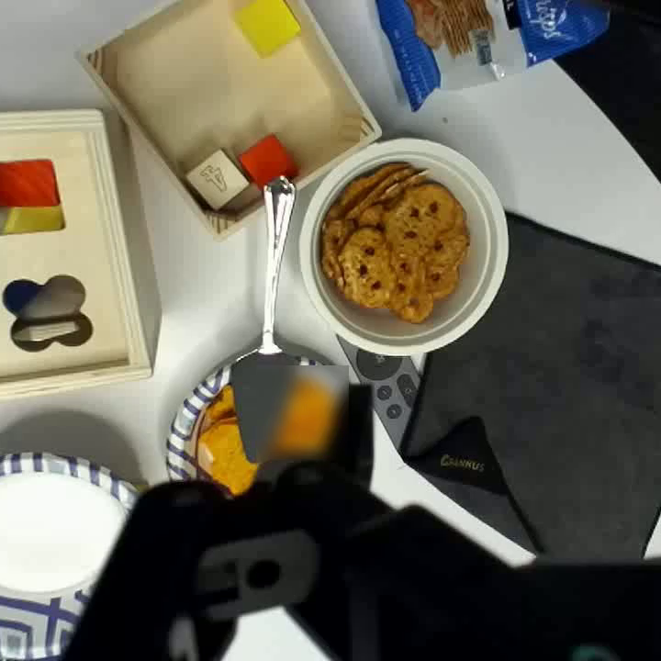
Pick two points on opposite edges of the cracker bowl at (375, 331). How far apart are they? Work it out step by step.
Real size ≈ 15.4 cm
Edge pixels: (311, 301), (497, 195)
Size in the image = √((497 − 311)² + (301 − 195)²) = 214 px
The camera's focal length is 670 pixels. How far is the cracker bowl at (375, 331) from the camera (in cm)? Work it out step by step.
Depth = focal length × real size ÷ size in the image = 670 × 15.4 ÷ 214 = 48.2 cm
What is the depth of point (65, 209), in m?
0.360
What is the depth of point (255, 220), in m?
0.496
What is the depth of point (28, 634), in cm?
48.5
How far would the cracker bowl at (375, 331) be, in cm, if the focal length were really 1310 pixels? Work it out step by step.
Depth = focal length × real size ÷ size in the image = 1310 × 15.4 ÷ 214 = 94.3 cm
